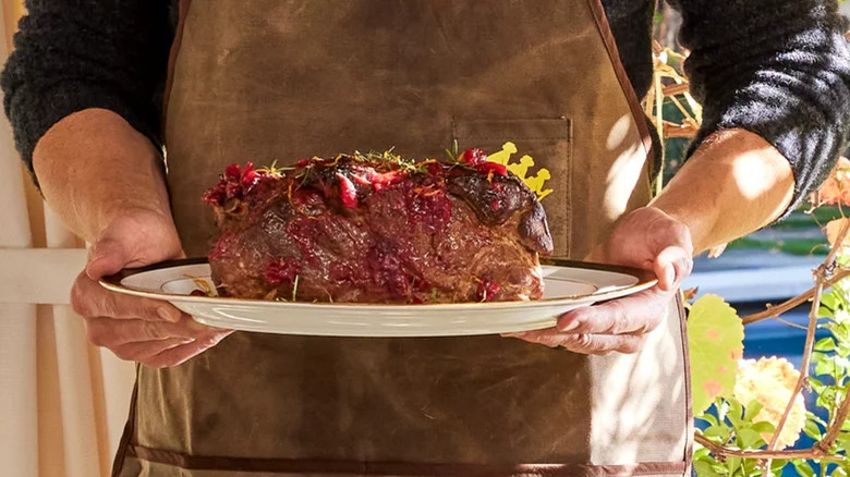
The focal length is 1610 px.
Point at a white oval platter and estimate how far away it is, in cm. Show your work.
Location: (379, 316)
Edges: (105, 285), (654, 281)
Size in pixels = sqrt((654 - 105)^2 + (285 - 281)^2) = 549 px
True size ≈ 37.6 cm
Depth = focal length * true size / size in pixels = 1610 * 37.6 / 549 = 110.3 cm
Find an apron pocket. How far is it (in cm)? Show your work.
Location: (531, 161)
Edges: (493, 119), (570, 247)
Size in pixels = sqrt((570 - 493)^2 + (247 - 119)^2) = 149 px
True size ≈ 13.5 cm
Depth = focal length * true size / size in pixels = 1610 * 13.5 / 149 = 145.9 cm
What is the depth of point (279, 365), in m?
1.472
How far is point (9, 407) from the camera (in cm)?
192.5
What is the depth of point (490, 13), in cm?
146.0
